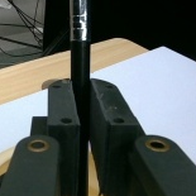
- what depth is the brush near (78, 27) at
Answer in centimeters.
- Roughly 9.3 cm.
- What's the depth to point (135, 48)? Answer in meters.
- About 0.555 m.
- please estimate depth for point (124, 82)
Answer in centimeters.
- Somewhere near 40.9 cm.
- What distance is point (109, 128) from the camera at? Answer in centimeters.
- 8.0 cm or so.
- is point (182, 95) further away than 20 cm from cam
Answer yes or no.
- yes
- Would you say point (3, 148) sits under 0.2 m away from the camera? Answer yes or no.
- no
